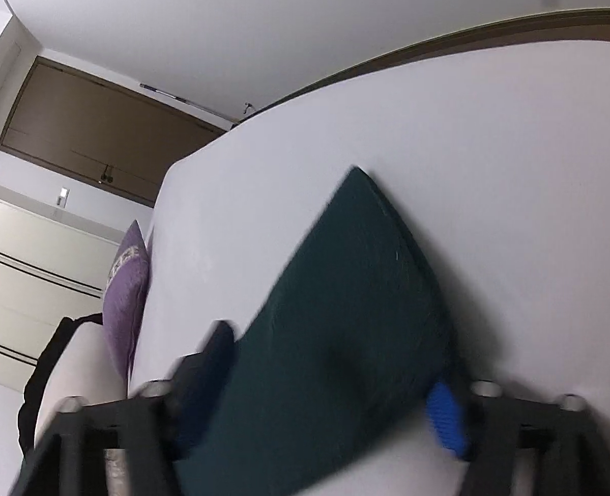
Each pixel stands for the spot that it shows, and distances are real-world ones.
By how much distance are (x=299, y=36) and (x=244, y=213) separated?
1.203 metres

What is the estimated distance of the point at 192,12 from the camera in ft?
3.637

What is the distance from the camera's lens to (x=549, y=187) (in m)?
0.101

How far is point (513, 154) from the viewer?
11.8cm

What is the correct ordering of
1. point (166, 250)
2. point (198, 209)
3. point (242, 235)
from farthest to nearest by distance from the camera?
point (166, 250)
point (198, 209)
point (242, 235)

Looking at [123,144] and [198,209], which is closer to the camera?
[198,209]

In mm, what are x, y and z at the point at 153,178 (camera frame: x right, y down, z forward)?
(-1326, -602, 2493)

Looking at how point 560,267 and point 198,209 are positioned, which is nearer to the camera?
point 560,267

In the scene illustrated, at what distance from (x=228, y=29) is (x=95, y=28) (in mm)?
1036

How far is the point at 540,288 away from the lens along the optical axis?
0.318ft

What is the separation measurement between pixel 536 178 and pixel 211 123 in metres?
2.855

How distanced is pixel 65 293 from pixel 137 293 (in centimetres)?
175.6

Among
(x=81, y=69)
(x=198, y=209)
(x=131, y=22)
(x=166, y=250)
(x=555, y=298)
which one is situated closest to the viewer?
(x=555, y=298)

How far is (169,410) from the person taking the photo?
73 mm

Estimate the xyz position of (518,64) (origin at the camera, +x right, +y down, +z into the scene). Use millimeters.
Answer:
(114, -100, 121)

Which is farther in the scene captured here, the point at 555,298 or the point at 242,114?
the point at 242,114

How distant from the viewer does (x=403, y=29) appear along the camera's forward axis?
0.911m

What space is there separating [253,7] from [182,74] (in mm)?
1053

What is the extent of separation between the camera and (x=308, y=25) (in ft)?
3.497

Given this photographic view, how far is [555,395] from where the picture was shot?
3.12 inches

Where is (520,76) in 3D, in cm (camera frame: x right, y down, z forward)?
(11.2, -9.1, 11.9)

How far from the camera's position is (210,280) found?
1.246 feet

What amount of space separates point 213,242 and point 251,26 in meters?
1.256
